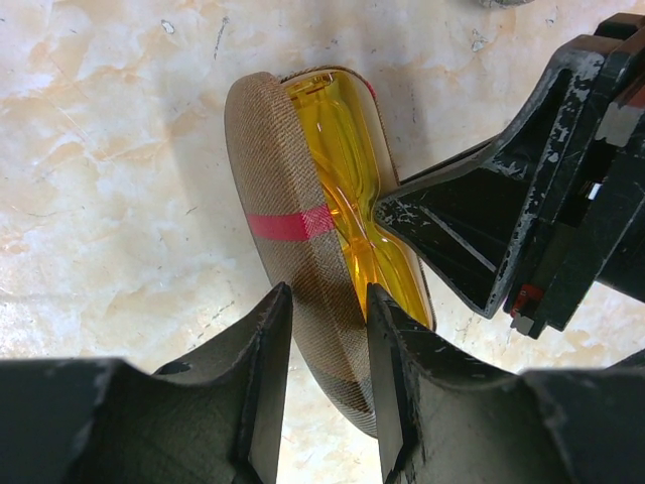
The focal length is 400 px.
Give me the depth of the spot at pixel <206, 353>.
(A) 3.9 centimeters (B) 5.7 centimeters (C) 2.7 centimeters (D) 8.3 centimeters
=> D
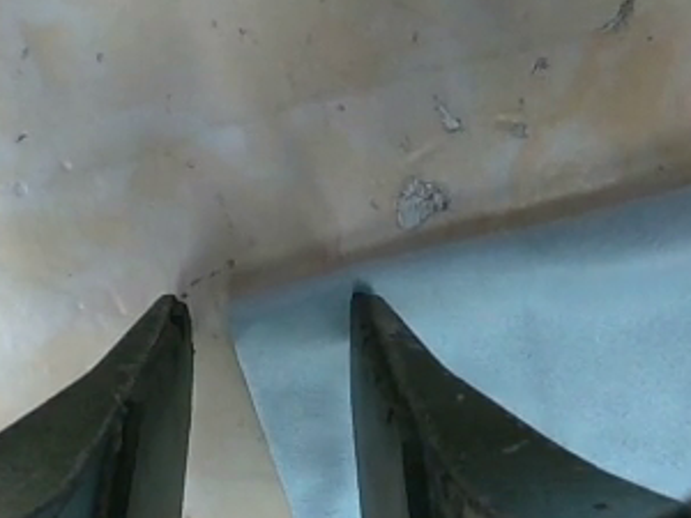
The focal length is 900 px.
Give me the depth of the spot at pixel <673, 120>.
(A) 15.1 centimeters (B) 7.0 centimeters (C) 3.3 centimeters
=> A
